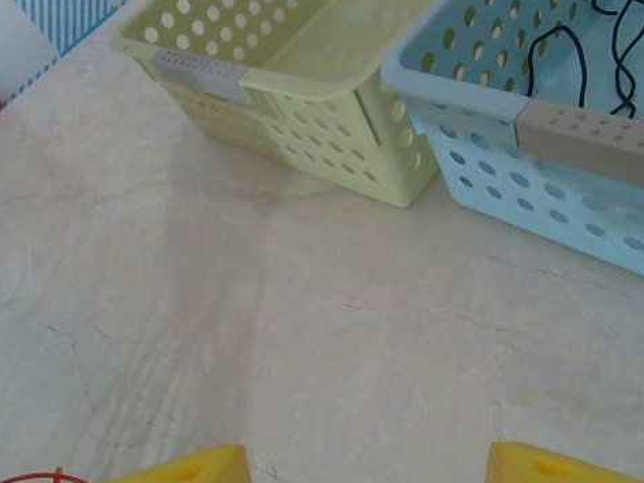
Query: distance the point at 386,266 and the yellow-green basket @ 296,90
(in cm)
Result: 8.9
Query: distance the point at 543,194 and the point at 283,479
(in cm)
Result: 14.9
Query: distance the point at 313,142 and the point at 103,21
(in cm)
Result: 53.6
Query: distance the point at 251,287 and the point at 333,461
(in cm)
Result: 10.5
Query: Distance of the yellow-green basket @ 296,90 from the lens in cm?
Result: 21.8
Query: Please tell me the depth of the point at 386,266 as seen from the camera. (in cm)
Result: 25.1
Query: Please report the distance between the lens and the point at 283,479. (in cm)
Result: 20.8
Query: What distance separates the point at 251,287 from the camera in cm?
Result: 27.9
